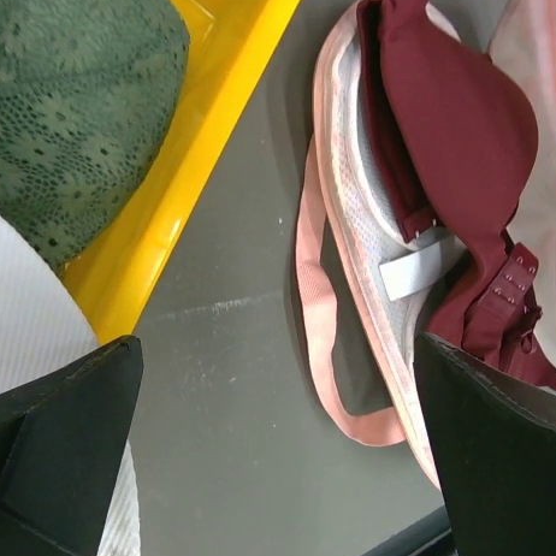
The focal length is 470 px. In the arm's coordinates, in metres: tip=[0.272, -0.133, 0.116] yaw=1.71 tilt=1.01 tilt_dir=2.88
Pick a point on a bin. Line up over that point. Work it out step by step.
Bin: at (235, 31)
Where the gripper would land: (171, 328)
Gap right in the picture ≈ 0.014 m
Gap up in the picture ≈ 0.133 m
Picture right, in the arm's axes = (cos(yaw), sin(yaw)) = (cos(1.71), sin(1.71)) = (-0.139, 0.990)
Picture up, in the arm's axes = (-sin(yaw), cos(yaw)) = (-0.990, -0.139)
Move = gap right × picture right + gap up × picture up = 0.014 × (-0.139, 0.990) + 0.133 × (-0.990, -0.139) = (-0.134, -0.005) m
Goal = tip + move = (0.272, -0.133) + (-0.134, -0.005) = (0.138, -0.138) m
Length of the move = √((-0.134)² + (-0.005)²) = 0.134 m
Lined up to begin with (within 0.02 m)? 0.134 ≥ 0.02, so no
